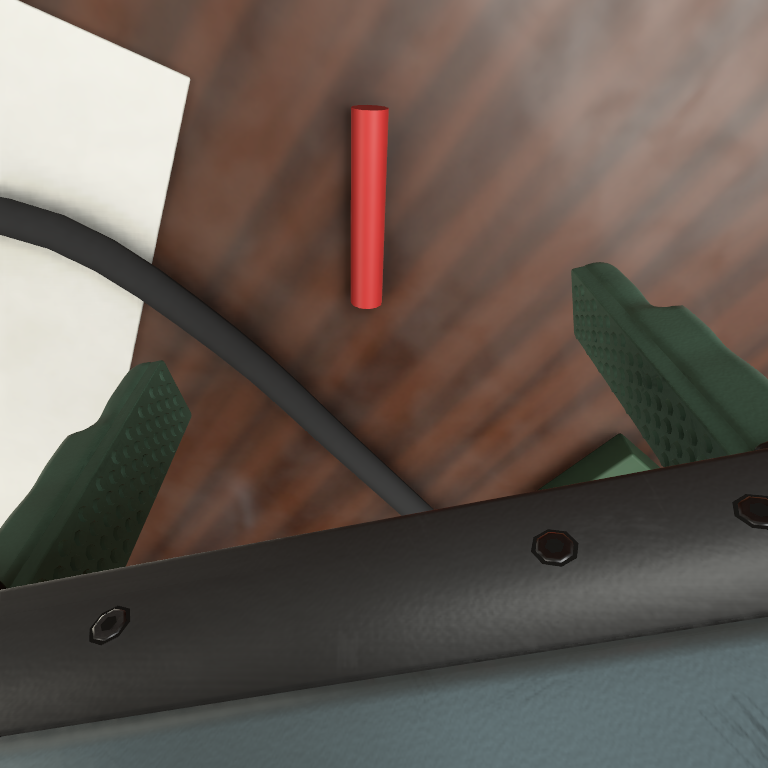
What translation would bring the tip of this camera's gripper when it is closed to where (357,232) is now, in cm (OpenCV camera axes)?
(-0.8, -6.0, 10.5)

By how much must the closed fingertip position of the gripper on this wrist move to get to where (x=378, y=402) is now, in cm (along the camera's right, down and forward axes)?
(0.1, 2.1, 17.8)

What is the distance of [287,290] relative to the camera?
0.289m

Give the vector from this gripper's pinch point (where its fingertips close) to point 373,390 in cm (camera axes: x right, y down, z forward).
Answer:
(-0.2, 1.4, 17.3)

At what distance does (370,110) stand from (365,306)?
8.9 centimetres

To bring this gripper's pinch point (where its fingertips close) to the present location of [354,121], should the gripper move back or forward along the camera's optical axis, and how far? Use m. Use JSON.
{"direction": "forward", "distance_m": 0.080}

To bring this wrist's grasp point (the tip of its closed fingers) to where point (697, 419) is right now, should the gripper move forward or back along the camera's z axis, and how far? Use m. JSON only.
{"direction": "back", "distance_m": 0.064}

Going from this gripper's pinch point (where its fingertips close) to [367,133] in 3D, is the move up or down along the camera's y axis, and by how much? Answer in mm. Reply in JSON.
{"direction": "up", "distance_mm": 95}

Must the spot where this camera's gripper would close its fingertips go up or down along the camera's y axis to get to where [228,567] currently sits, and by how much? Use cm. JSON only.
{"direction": "down", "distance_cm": 3.2}

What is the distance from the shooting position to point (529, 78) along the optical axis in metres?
0.236

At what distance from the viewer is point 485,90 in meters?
0.238

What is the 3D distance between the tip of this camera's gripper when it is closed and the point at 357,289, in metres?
0.127

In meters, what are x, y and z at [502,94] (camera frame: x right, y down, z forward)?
(0.051, -0.125, 0.239)

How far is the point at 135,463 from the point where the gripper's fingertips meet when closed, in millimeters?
65

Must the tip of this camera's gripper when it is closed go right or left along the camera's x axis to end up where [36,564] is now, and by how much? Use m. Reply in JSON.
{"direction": "left", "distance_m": 0.055}

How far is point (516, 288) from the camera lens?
29.0 cm

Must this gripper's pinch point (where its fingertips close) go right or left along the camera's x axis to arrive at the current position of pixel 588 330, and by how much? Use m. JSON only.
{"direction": "right", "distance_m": 0.055}

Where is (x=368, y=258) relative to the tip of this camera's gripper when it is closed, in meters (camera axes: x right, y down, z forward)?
(-0.003, -0.049, 0.111)

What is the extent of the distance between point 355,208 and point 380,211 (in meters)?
0.011

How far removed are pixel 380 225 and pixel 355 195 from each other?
0.058ft
